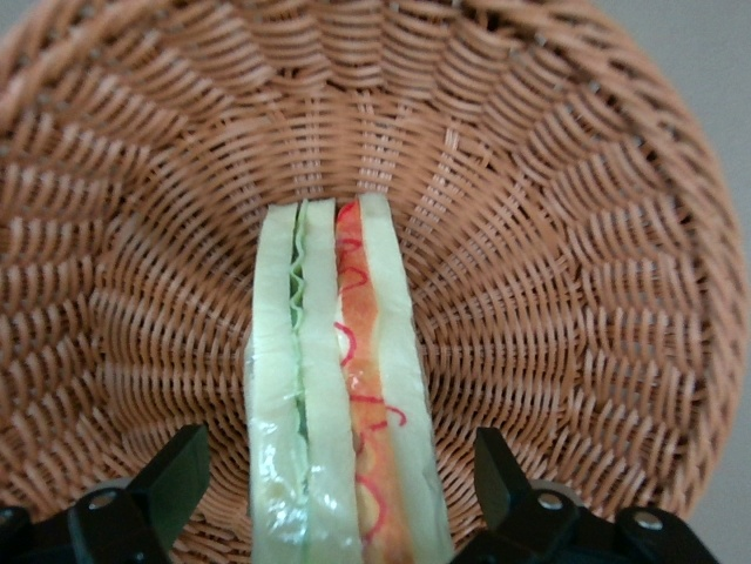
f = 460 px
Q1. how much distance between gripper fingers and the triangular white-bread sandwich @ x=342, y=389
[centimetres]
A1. approx 4.1 cm

